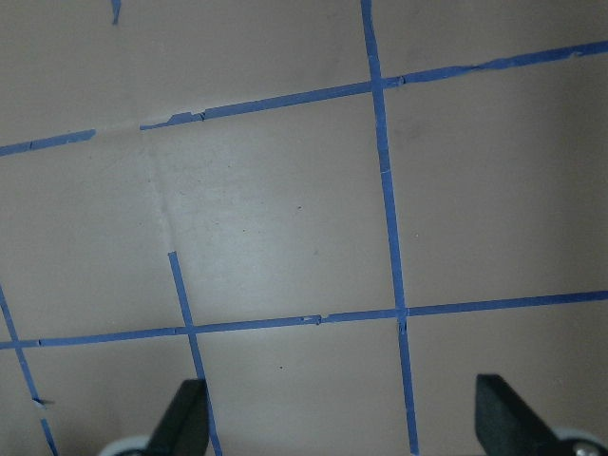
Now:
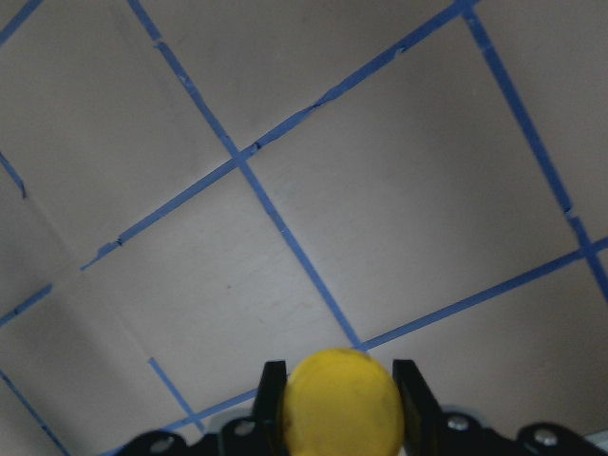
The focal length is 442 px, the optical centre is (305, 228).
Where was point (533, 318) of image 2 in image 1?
[563, 334]
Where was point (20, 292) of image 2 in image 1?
[50, 124]
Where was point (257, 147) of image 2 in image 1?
[402, 82]
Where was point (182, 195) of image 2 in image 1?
[299, 96]
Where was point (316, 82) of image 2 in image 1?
[489, 46]
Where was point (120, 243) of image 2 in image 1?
[202, 118]
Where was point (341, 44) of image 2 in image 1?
[529, 22]
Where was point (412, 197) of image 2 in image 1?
[519, 188]
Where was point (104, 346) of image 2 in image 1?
[123, 219]
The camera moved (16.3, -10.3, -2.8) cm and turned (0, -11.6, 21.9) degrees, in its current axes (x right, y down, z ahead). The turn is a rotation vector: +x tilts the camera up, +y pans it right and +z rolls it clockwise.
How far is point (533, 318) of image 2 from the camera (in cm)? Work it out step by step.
Same point in image 1: (563, 334)
Lens distortion: small
With the camera's turn undone = (563, 334) rotated by (0, 11.6, -21.9) degrees = (726, 212)
Parallax in x = 726 - 533 = 193 px
Pixels from centre = 726 - 305 = 421 px
Depth = (focal length × move right - pixels from centre × move ahead) / parallax = (442 × 16.3 - 421 × (-2.8)) / 193 = (7204.6 - (-1178.8)) / 193 = 8383.4 / 193 = 43.4 cm
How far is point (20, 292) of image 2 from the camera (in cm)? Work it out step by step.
Same point in image 1: (50, 124)
Lens distortion: small
With the camera's turn undone = (50, 124) rotated by (0, 11.6, -21.9) degrees = (139, 211)
Parallax in x = 139 - 20 = 119 px
Pixels from centre = 139 - 305 = -166 px
Depth = (focal length × move right - pixels from centre × move ahead) / parallax = (442 × 16.3 - (-166) × (-2.8)) / 119 = (7204.6 - 464.8) / 119 = 6739.8 / 119 = 56.6 cm
